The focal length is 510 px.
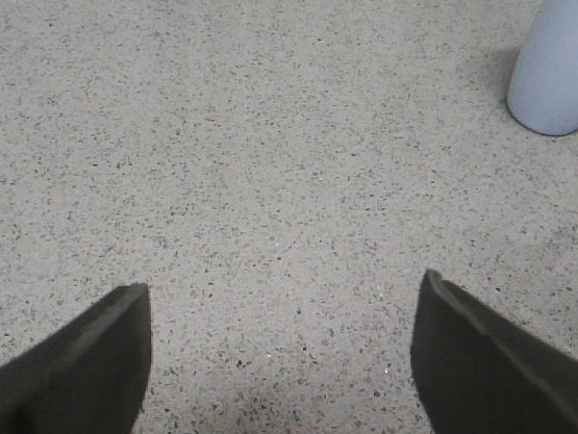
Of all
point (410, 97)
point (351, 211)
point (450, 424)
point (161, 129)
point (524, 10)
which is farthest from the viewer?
point (524, 10)

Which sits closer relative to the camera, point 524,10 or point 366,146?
point 366,146

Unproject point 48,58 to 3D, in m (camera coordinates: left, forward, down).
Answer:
(0.173, 0.363, -0.114)

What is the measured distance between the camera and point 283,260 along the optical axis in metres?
0.29

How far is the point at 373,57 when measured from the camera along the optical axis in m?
0.40

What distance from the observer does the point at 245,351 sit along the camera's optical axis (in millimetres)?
261

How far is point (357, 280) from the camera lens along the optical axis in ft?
0.95

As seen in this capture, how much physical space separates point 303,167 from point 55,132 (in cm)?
16.1

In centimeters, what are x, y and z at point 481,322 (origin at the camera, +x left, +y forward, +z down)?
(-3.4, 9.2, 1.9)

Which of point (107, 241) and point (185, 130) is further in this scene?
point (185, 130)

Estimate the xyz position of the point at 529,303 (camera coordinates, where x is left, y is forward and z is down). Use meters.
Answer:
(-0.134, 0.292, 0.048)

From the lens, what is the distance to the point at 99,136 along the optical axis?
328mm

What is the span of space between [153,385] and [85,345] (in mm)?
175

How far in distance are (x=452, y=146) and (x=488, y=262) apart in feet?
0.29

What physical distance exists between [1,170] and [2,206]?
1.09 inches

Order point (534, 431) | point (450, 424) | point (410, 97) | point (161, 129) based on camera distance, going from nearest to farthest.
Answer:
point (534, 431)
point (450, 424)
point (161, 129)
point (410, 97)

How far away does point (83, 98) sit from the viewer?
1.133ft

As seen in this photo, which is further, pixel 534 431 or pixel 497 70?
pixel 497 70

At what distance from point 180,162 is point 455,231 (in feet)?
0.58

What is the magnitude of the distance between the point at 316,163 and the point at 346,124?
0.143 ft

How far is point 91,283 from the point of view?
273 mm

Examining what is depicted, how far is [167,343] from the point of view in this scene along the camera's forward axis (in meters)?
0.26

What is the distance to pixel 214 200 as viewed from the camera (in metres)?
0.31
